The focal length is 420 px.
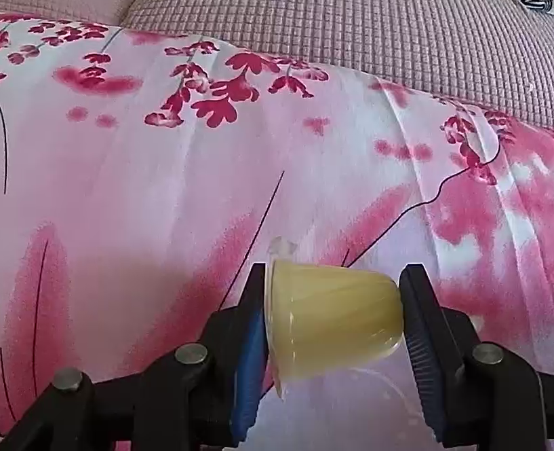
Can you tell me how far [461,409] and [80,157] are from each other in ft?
0.559

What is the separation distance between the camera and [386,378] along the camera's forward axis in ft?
0.481

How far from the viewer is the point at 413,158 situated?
20.0 centimetres

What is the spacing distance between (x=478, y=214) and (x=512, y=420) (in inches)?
5.82

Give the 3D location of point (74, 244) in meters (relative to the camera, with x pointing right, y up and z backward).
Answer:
(-0.079, -0.009, -0.149)

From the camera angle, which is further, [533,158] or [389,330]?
[533,158]

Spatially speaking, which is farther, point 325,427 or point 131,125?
point 131,125

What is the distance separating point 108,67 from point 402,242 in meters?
0.177

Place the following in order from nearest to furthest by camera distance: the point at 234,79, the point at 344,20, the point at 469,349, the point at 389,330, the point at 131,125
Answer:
the point at 469,349, the point at 389,330, the point at 131,125, the point at 234,79, the point at 344,20

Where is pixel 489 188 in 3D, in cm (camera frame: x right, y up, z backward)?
(11.1, 1.7, -19.8)

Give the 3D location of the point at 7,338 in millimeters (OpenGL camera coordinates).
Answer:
(-99, -44, -125)

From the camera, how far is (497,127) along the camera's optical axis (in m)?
0.228

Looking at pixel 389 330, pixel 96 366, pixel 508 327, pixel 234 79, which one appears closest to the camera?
pixel 389 330

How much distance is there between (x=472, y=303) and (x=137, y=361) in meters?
0.137

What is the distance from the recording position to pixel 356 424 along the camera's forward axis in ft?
0.448

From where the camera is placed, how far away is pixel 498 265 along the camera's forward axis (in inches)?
6.92

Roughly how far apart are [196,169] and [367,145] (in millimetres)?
84

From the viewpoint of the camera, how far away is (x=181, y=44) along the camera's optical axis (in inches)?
8.90

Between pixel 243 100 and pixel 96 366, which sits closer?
pixel 96 366

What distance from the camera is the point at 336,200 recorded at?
0.595ft

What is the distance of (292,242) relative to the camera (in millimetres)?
170

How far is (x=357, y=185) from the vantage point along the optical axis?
0.187 m

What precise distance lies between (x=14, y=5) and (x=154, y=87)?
19.0cm
